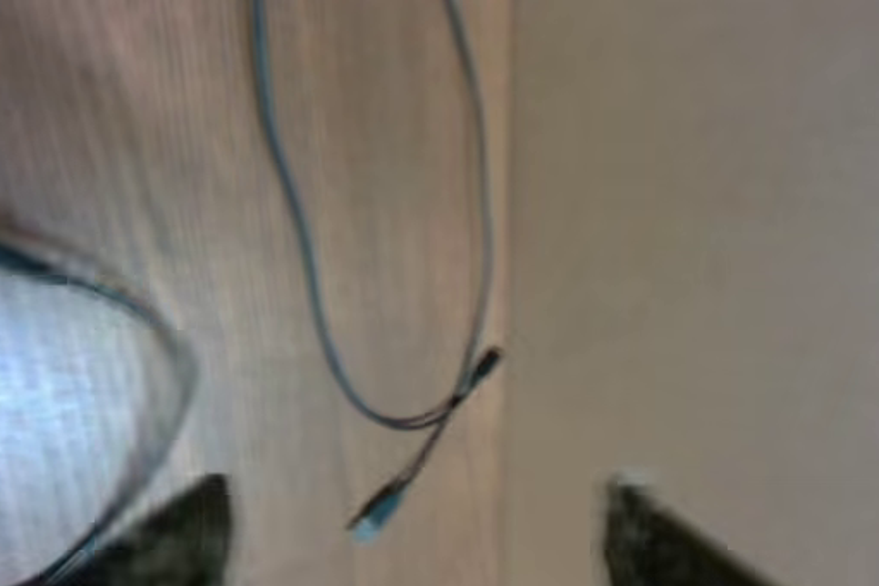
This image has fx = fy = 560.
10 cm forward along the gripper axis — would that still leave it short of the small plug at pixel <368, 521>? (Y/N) Y
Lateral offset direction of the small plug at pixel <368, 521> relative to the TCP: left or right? Left
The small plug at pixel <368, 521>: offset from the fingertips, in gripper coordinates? Left by 3.8 cm / down by 22.0 cm / forward by 20.3 cm
